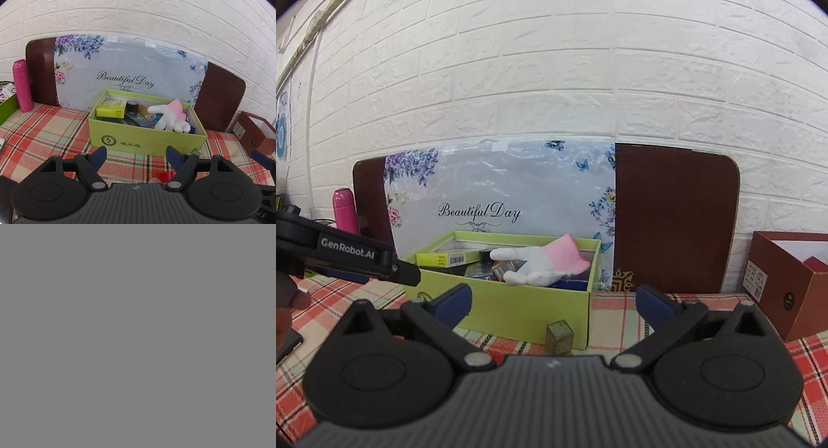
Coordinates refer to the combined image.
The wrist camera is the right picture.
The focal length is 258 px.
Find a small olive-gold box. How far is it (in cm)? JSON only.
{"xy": [559, 338], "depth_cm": 23.7}
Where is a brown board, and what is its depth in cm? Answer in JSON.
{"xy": [672, 220], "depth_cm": 37.0}
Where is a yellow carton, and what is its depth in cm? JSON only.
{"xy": [448, 257], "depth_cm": 34.4}
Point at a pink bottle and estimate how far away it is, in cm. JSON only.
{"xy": [345, 211], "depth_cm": 47.3}
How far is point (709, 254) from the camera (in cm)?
36.7
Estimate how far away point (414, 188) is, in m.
0.461
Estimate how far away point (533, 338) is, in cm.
29.5
